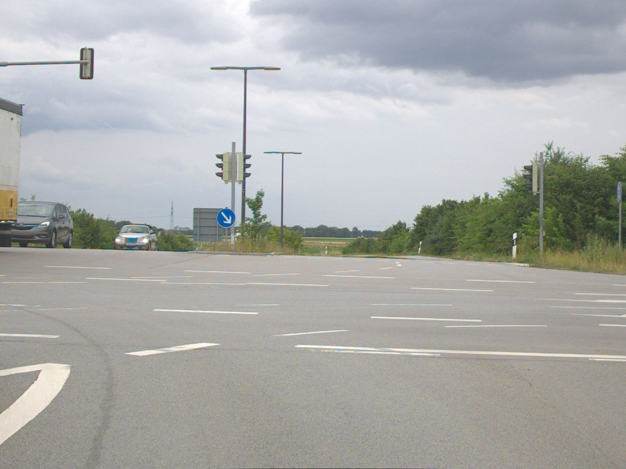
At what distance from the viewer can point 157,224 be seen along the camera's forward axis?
6714cm

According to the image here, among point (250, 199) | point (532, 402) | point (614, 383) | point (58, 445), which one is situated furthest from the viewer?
point (250, 199)

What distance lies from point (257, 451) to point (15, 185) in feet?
92.9

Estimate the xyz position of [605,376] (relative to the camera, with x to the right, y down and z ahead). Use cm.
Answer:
(274, 132, 1253)

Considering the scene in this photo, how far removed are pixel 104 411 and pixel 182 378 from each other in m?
1.92

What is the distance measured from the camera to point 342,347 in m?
14.1

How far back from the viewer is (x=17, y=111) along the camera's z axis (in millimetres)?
35320

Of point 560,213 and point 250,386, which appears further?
point 560,213

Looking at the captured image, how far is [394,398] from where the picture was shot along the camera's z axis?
1080cm

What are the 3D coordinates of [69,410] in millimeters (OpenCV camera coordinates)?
(-1763, 1263, 9706)

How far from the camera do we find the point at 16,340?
45.6ft

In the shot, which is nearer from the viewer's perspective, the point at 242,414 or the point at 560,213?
the point at 242,414

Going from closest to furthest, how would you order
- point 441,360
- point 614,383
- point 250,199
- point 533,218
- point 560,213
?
point 614,383, point 441,360, point 250,199, point 560,213, point 533,218

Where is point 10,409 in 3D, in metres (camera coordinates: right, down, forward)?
(-2.16, 1.24, 9.58)

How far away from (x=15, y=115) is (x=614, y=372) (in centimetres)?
2521

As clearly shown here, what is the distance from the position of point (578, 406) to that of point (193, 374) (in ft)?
11.0

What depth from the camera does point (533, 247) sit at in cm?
4848

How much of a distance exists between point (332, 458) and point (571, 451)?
159cm

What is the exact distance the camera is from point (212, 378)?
453 inches

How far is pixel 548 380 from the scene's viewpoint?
12069mm

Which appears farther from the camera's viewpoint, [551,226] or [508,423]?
[551,226]

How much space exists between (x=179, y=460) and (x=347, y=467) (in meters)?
1.00

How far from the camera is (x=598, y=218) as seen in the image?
159ft
